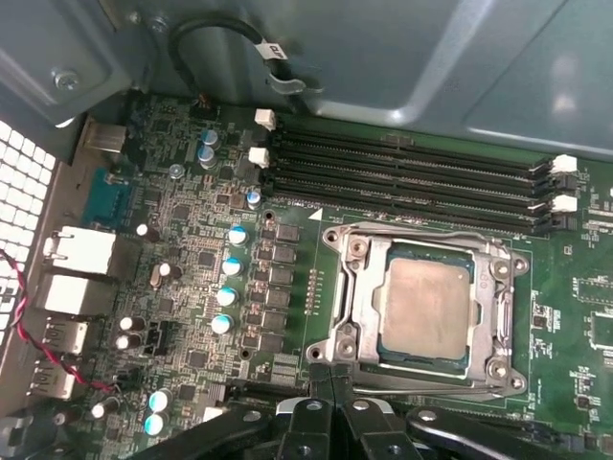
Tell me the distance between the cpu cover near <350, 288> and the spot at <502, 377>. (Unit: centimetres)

7.8 cm

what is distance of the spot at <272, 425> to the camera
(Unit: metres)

0.107 m

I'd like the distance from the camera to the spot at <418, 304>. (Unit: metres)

0.174 m

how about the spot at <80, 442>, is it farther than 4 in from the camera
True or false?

True

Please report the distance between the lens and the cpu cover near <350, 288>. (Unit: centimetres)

17.7 cm

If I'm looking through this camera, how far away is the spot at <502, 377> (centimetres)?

16.8 cm

